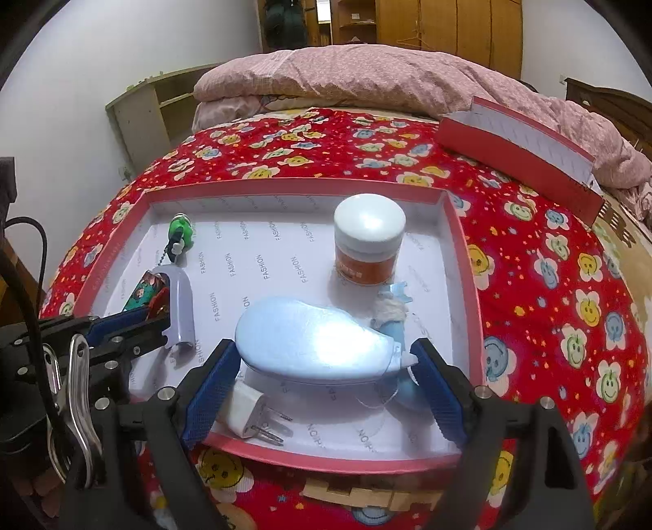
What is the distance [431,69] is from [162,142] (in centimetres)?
127.7

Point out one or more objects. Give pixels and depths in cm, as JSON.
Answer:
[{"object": "box lid", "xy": [522, 151], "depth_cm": 22.7}, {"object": "white lid", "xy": [369, 245], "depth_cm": 12.8}, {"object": "white plug", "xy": [249, 408], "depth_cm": 9.9}, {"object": "light-blue egg-shaped case", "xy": [310, 338], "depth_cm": 10.7}, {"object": "small blue toy", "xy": [393, 314], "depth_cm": 12.7}]

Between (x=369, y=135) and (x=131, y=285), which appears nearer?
(x=131, y=285)

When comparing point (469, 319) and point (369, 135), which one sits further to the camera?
point (369, 135)

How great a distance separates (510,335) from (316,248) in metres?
0.151

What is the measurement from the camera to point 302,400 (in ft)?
0.403

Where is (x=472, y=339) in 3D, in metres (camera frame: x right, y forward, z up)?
(0.077, 0.112, -0.034)

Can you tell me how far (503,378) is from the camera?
11.7cm

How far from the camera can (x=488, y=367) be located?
0.404 feet

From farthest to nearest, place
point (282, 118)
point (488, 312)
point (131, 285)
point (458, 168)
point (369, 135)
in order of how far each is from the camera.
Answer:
point (282, 118) > point (369, 135) > point (458, 168) > point (131, 285) > point (488, 312)

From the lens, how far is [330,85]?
51.8cm

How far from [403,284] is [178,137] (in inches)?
59.35

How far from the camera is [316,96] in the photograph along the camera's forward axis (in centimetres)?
54.5

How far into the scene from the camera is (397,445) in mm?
105

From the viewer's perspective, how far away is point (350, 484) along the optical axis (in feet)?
0.300

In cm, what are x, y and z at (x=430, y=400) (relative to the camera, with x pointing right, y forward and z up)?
(4.2, 8.5, -5.0)

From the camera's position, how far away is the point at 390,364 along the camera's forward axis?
3.99 inches

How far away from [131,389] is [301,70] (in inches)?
30.35
